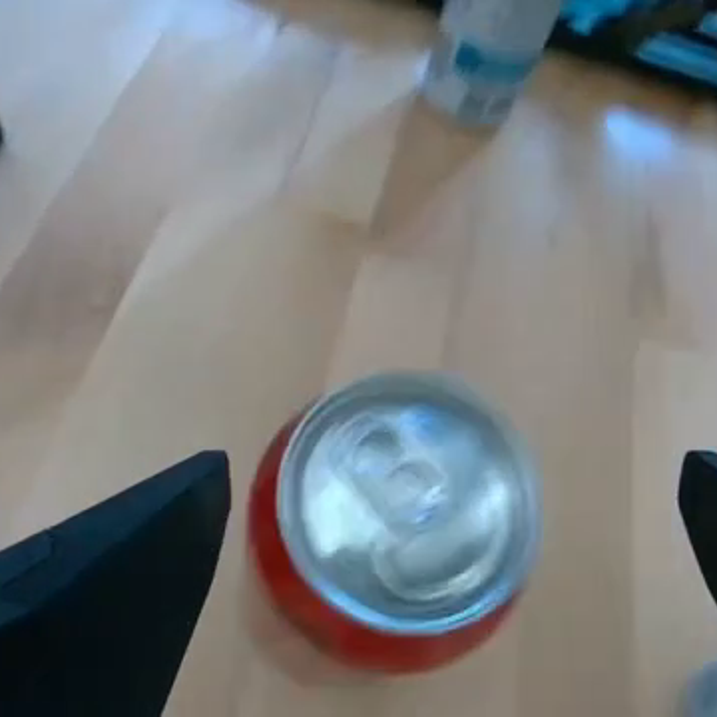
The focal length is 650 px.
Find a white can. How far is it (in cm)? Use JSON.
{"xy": [496, 30], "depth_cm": 32.3}
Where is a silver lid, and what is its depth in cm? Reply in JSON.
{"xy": [409, 514], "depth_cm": 13.7}
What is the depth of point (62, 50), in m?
0.34
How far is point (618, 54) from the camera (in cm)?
41.9
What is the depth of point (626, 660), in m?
0.24
